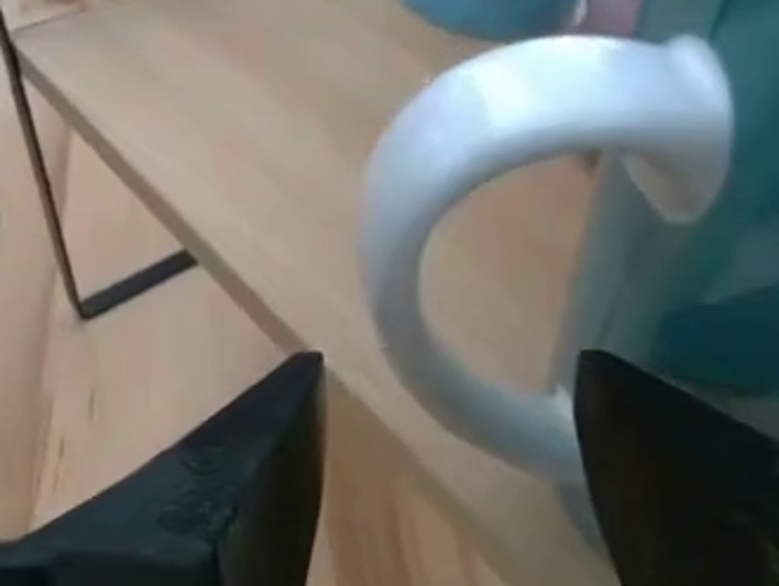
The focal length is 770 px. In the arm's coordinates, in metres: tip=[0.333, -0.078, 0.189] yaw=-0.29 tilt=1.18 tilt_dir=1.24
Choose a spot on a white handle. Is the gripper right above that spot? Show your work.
White handle: pixel (551, 98)
Going straight down, the gripper lands at: (459, 378)
Gap right in the image ≈ 0.003 m
Gap up in the image ≈ 0.002 m
Image right, in the arm's axes = (cos(yaw), sin(yaw)) = (cos(-0.29), sin(-0.29)) = (0.958, -0.286)
Image up, in the arm's axes = (-sin(yaw), cos(yaw)) = (0.286, 0.958)
Move = gap right × image right + gap up × image up = 0.003 × (0.958, -0.286) + 0.002 × (0.286, 0.958) = (0.003, 0.001) m
Goal = tip + move = (0.333, -0.078) + (0.003, 0.001) = (0.336, -0.077) m
Distance to move = √(0.003² + 0.001²) = 0.003 m
Lined up (within 0.02 m)? 0.003 < 0.02, so yes
